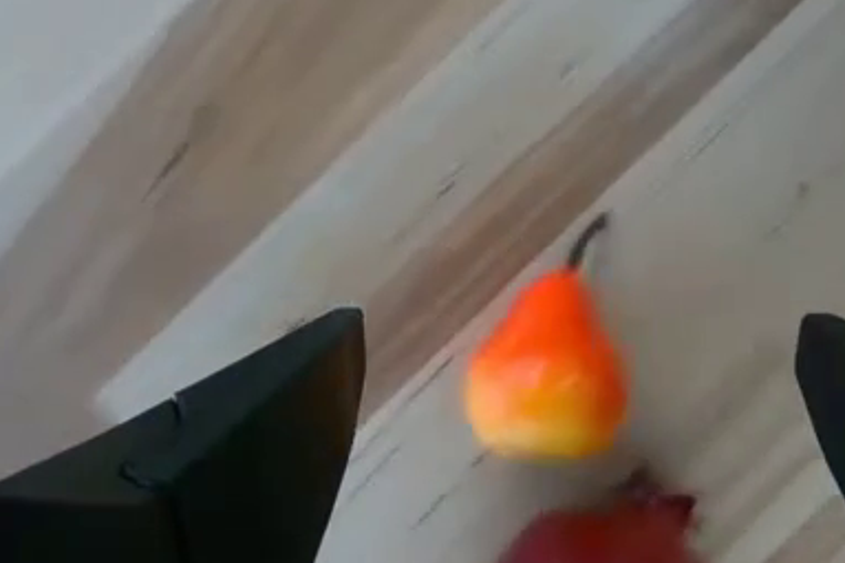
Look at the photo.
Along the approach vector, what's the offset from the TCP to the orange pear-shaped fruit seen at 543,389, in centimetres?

approx. 1.4 cm

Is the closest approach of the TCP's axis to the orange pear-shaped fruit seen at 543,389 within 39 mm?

yes

